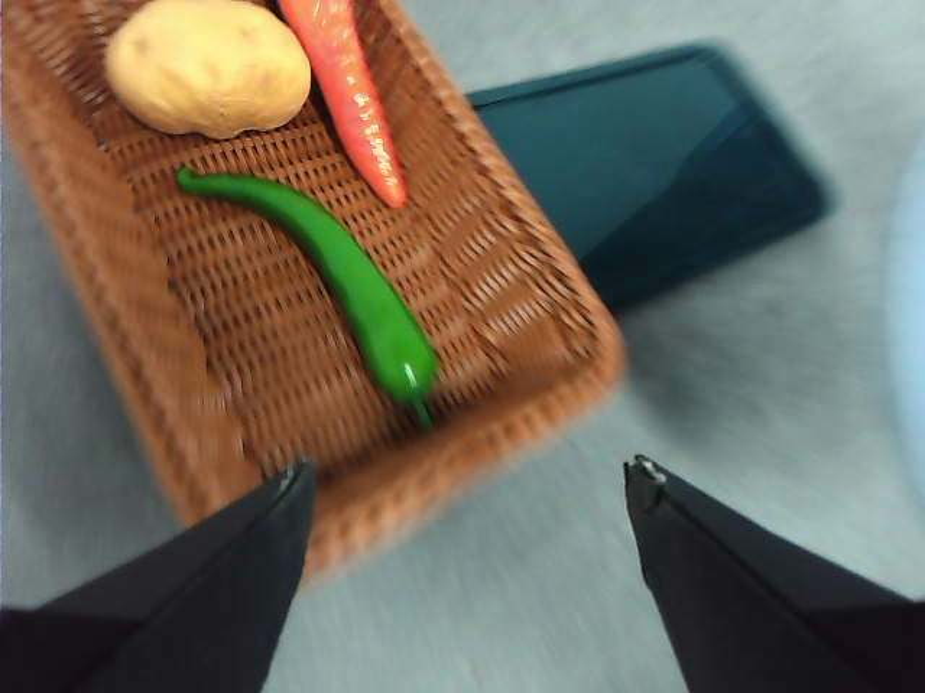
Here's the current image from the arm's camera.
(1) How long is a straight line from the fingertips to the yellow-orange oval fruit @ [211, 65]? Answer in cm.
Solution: 26.5
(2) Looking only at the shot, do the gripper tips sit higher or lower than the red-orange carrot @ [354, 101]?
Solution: lower
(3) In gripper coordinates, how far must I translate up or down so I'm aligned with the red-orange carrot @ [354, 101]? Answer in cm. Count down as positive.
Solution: -7.2
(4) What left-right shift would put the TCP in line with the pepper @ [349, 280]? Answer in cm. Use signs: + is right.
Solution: -5.9
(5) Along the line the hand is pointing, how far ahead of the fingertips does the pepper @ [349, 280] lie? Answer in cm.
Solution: 18.5
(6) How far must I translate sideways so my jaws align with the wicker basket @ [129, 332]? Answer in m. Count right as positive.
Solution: -0.129
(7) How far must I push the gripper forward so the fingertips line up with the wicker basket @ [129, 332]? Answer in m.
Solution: 0.119
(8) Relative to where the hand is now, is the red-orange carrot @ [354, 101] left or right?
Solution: left
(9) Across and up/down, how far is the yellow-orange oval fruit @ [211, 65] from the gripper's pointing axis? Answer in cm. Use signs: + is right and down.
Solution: [-12.2, -8.7]
